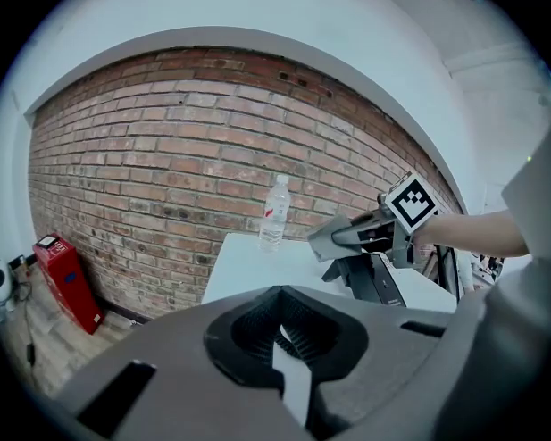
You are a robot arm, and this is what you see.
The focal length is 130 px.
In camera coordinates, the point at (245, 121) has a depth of 39.6 cm.
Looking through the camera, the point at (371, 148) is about 50.2 cm away.
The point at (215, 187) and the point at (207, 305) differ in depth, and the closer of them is the point at (207, 305).
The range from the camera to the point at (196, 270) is 50.5 cm.
